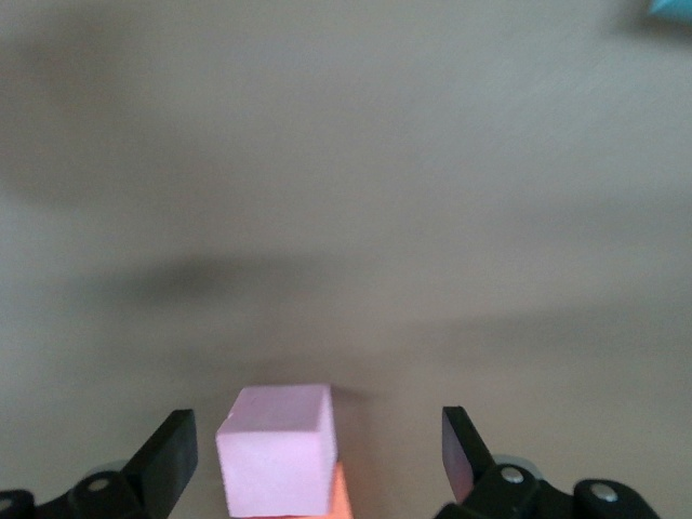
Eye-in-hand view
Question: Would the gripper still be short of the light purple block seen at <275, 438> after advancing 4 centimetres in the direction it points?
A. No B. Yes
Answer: B. Yes

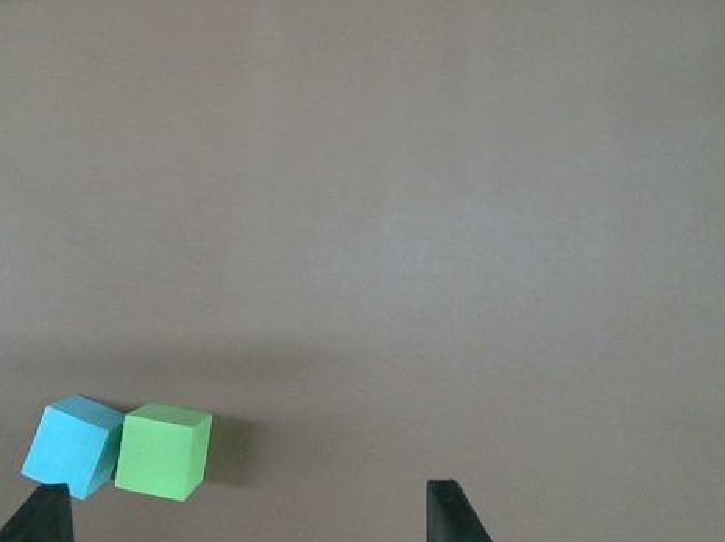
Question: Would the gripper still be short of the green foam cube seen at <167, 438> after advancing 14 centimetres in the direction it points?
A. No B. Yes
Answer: B. Yes

